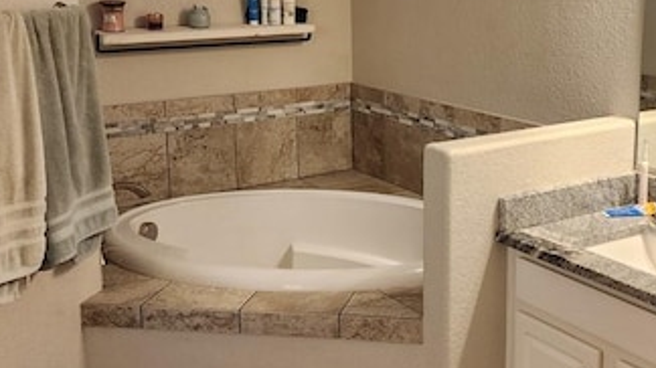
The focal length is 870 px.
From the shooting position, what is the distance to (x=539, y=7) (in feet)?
9.24

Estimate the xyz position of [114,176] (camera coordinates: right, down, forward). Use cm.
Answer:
(-82, -3, 357)

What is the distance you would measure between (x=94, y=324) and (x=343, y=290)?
2.40 ft

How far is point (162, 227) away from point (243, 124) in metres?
0.59

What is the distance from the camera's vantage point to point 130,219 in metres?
3.34

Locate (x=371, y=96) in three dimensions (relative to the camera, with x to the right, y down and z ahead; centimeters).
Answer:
(19, -39, 386)

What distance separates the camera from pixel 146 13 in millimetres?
3520

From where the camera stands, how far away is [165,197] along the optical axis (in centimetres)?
369

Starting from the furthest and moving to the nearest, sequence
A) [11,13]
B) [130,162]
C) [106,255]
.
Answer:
[130,162], [106,255], [11,13]

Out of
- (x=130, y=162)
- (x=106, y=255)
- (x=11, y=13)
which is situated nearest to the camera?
(x=11, y=13)

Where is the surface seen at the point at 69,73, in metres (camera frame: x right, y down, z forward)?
(-0.68, -0.30, 2.42)

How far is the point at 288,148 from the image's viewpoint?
154 inches

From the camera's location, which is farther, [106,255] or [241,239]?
[241,239]

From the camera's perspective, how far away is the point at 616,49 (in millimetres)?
2548

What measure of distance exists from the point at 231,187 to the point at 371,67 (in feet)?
2.61

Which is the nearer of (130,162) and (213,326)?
(213,326)

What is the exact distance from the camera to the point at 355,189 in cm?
375

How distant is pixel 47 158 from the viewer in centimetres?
238

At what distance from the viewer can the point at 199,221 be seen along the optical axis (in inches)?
141

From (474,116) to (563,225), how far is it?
37.0 inches

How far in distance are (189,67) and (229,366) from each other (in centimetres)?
145

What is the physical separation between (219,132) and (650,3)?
1947 millimetres

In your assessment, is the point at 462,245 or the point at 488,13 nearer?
the point at 462,245
